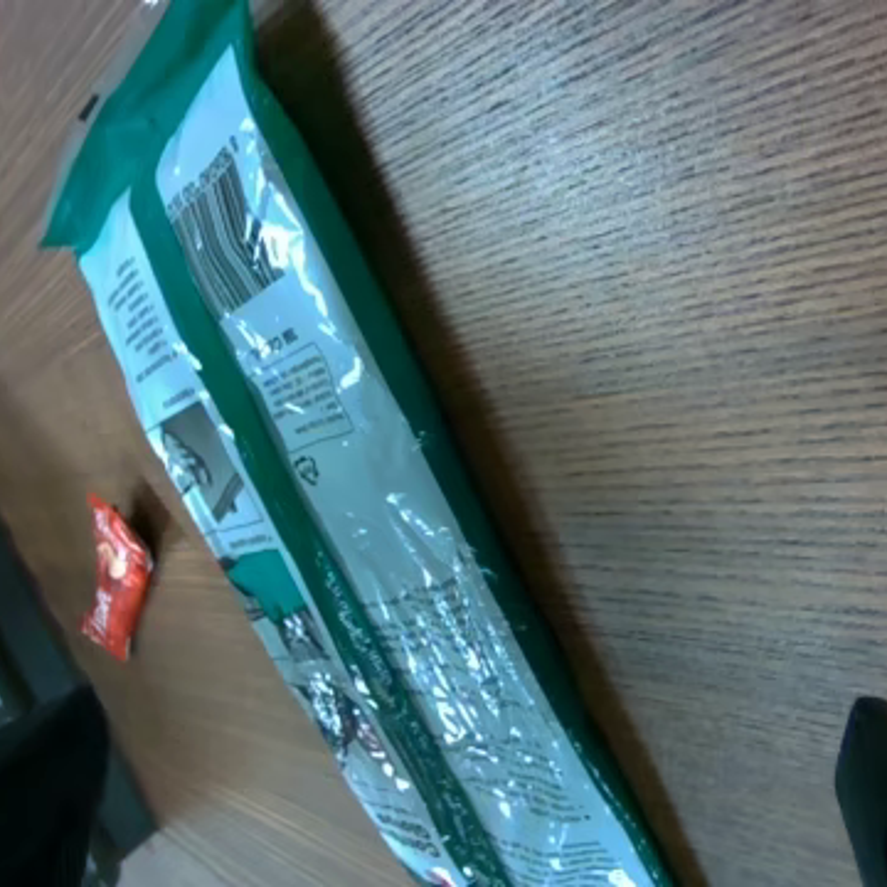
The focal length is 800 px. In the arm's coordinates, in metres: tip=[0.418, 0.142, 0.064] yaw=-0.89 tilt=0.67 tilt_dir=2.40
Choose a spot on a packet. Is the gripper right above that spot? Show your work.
Packet: at (331, 516)
Where the gripper would land: (724, 477)
Gap right in the picture: about -0.094 m
Gap up in the picture: about -0.043 m
Picture right, in the arm's axes = (cos(yaw), sin(yaw)) = (cos(-0.89), sin(-0.89)) = (0.629, -0.777)
Picture up, in the arm's axes = (-sin(yaw), cos(yaw)) = (0.777, 0.629)
Move = gap right * picture right + gap up * picture up = -0.094 * (0.629, -0.777) + (-0.043) * (0.777, 0.629) = (-0.093, 0.046) m
Target = tip + move = (0.418, 0.142) + (-0.093, 0.046) = (0.325, 0.188) m
Distance to move = sqrt((-0.093)^2 + 0.046^2) = 0.104 m
Lined up (within 0.02 m)? 0.104 >= 0.02, so no
